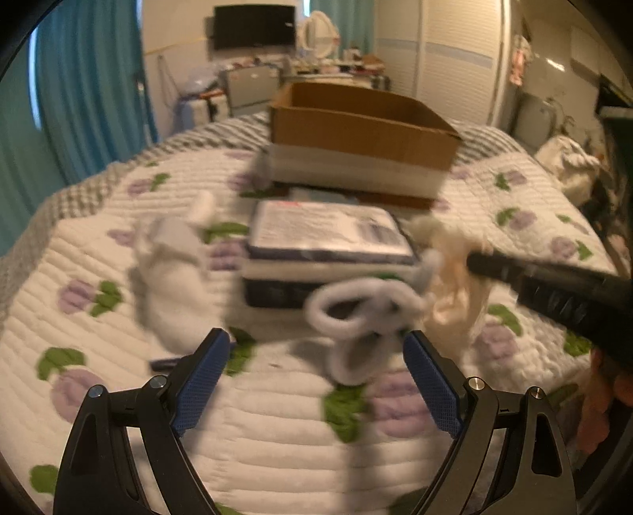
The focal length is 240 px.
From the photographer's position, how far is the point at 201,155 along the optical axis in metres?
0.324

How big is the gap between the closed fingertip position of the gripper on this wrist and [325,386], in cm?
3.8

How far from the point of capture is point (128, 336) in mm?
143

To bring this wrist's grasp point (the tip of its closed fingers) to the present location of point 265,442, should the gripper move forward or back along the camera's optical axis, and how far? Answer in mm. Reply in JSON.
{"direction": "back", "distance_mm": 26}

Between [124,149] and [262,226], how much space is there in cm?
208.9

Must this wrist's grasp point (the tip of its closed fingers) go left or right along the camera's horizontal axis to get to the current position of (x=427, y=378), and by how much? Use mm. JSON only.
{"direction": "right", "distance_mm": 48}

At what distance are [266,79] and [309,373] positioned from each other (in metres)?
1.929

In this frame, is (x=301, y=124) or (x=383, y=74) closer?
(x=301, y=124)

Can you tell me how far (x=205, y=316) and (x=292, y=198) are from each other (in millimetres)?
150

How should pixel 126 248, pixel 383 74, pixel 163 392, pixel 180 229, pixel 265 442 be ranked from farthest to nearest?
pixel 383 74
pixel 126 248
pixel 180 229
pixel 265 442
pixel 163 392

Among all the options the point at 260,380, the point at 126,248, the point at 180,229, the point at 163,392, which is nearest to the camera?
the point at 163,392

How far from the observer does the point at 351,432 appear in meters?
0.115

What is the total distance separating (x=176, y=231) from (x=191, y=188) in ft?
0.514

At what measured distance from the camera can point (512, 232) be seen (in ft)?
0.816

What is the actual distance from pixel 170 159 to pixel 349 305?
14.34 inches

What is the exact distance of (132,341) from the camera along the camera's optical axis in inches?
5.55

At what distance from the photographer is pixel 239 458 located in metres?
0.094

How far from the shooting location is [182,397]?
65mm

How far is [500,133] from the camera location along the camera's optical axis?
338mm

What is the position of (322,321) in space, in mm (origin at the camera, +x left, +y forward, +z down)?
(-5, 135, 31)

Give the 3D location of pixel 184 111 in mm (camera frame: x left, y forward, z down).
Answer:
(909, 1292, -1089)

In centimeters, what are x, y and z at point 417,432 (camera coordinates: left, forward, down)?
(-6.4, 11.4, 10.1)

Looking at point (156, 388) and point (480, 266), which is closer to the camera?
point (156, 388)

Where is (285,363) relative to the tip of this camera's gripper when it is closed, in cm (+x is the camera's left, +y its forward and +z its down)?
(1.7, 1.4, 2.6)

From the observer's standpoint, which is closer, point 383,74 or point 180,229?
point 180,229

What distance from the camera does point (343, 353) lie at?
0.448 ft

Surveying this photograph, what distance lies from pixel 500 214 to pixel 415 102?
23.0 cm
